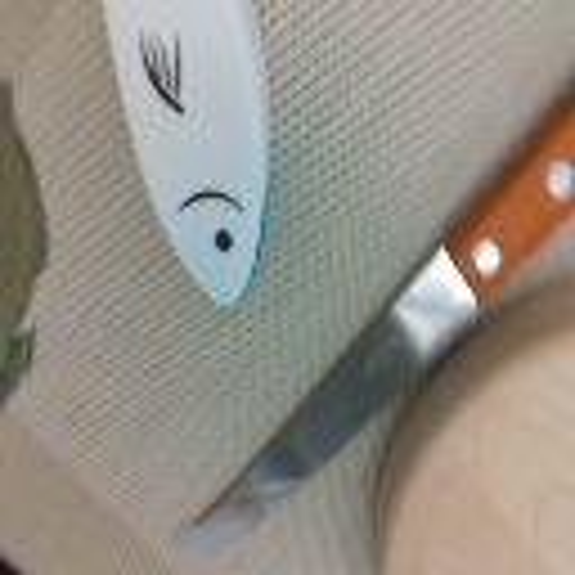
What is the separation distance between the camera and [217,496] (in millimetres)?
206

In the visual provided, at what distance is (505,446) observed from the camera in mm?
170

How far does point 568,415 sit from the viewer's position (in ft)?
0.54

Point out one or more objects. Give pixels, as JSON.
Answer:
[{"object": "knife blade", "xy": [361, 393]}, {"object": "fish", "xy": [204, 137]}]

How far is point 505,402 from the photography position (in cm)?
16.5
